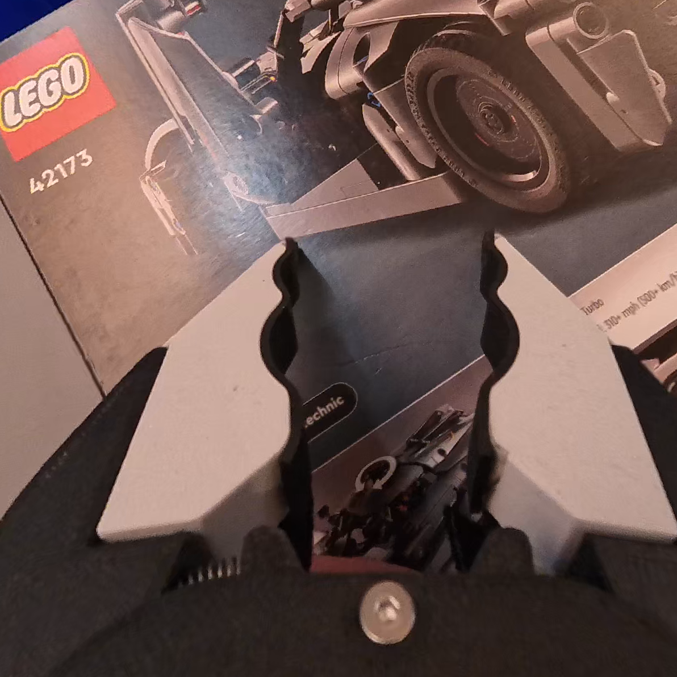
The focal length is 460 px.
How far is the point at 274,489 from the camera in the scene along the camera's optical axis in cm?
7.4

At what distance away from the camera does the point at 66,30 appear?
6.91 inches

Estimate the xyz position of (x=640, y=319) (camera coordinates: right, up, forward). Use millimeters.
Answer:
(94, 6, 131)

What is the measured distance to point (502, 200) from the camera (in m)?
0.143

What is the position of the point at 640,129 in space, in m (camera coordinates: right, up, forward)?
(0.102, 0.070, 0.136)

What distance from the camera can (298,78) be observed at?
156 millimetres

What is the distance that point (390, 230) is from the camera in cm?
14.9

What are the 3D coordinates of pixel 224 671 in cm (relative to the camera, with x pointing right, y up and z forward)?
(-1.0, -3.2, 5.0)

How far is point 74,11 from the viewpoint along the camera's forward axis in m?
0.175

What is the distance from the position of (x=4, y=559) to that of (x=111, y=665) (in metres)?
0.024

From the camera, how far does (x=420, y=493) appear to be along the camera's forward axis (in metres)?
0.147

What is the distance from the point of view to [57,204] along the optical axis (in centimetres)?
17.1

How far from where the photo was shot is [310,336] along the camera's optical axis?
0.150 metres
